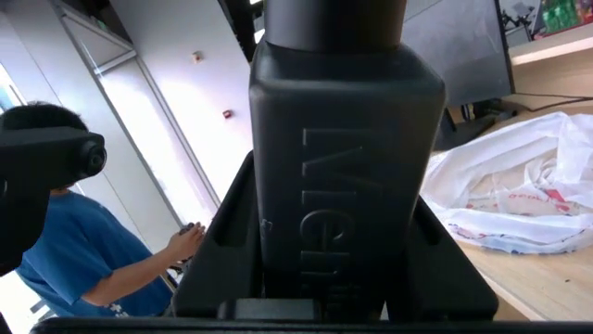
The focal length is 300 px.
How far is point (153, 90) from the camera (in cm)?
322.1
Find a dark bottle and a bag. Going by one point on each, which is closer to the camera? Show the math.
Dark bottle: at (346, 93), depth ≈ 5.4 cm
Bag: at (507, 189), depth ≈ 52.9 cm
Depths: 5.4 < 52.9
Closer to the camera: dark bottle
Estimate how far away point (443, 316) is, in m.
0.065
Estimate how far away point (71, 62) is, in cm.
207.1
